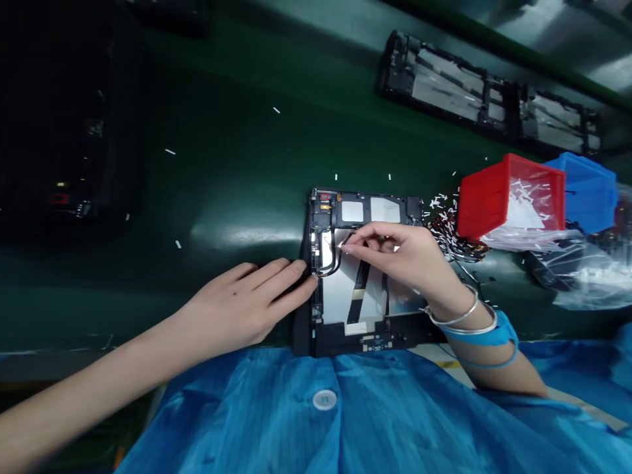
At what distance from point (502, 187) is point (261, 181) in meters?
0.29

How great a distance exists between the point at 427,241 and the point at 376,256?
0.153 feet

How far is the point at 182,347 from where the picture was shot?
154 mm

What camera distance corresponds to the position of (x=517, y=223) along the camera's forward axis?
25.3 cm

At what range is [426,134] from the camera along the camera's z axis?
0.30 meters

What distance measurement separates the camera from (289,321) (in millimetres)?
223

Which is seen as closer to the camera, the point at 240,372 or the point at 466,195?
the point at 240,372

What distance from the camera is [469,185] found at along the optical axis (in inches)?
11.15

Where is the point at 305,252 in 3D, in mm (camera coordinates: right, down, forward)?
(-12, 23, 228)

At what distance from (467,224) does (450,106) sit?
0.25 meters

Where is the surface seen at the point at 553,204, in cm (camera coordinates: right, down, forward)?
(31.3, -5.6, 25.5)

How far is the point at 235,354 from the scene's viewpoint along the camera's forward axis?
0.23m

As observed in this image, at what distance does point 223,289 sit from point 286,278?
0.164ft

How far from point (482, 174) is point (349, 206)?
19.4cm

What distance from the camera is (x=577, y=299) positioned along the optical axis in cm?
29.1

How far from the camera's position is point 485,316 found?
181 mm

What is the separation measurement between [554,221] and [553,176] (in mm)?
82

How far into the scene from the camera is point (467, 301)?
17.4cm

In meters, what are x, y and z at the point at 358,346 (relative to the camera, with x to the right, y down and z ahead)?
(0.047, 0.159, 0.225)
